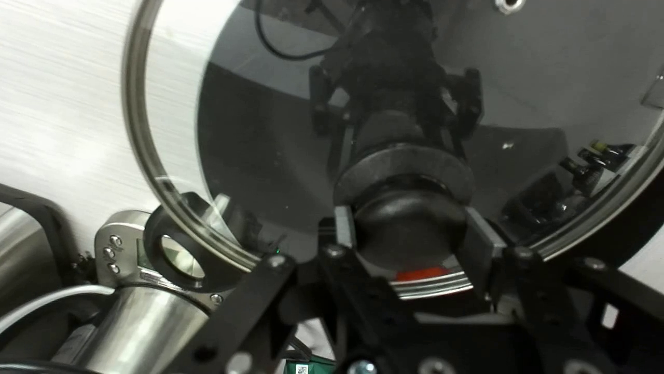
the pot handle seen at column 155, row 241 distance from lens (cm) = 25.1
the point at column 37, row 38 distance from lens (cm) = 30.6
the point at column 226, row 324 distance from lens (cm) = 9.2
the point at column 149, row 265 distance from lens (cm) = 41.7
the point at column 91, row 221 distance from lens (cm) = 42.9
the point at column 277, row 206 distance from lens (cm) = 22.0
